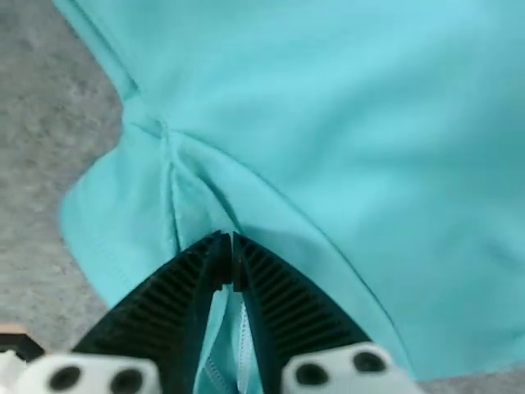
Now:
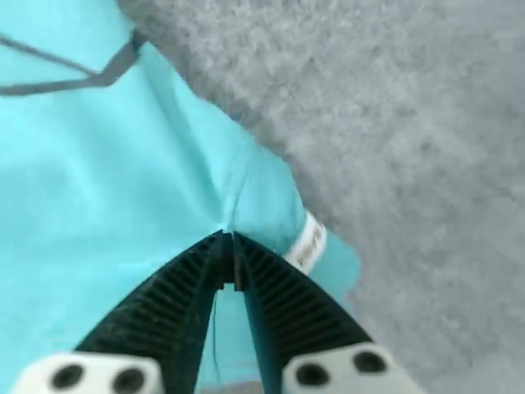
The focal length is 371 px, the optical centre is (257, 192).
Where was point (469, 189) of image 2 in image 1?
out of view
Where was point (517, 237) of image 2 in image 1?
out of view
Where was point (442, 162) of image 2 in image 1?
out of view
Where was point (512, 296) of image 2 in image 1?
out of view
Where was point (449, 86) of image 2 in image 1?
out of view
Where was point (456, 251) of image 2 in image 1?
out of view
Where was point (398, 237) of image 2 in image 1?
out of view
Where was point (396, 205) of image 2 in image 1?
out of view
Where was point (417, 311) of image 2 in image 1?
out of view
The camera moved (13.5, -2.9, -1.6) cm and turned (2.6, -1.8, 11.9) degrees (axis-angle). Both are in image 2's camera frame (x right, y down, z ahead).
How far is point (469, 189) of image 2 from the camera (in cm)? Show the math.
Same point in image 1: out of view, so can't triangulate
Depth ≈ 14.3 cm
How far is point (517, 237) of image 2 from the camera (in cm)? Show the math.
Same point in image 1: out of view, so can't triangulate
Depth ≈ 15.3 cm
